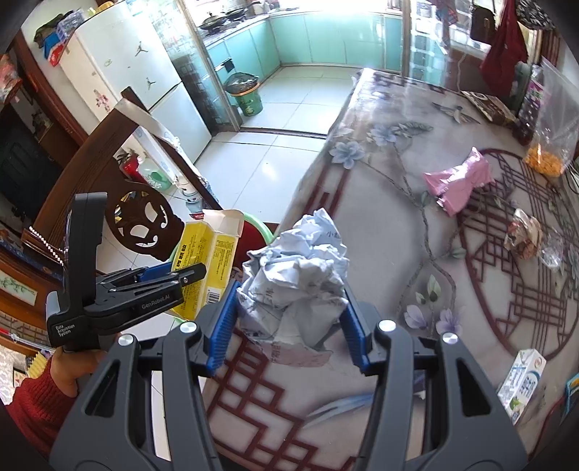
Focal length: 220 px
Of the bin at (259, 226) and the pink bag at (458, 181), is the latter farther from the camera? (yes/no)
no
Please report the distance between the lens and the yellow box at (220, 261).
Looks like 25.4 centimetres.
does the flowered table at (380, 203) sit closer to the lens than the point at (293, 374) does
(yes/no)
no
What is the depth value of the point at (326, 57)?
Approximately 198.7 centimetres.
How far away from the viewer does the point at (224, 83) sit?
158.6 centimetres.
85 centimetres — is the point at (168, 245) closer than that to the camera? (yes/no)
yes
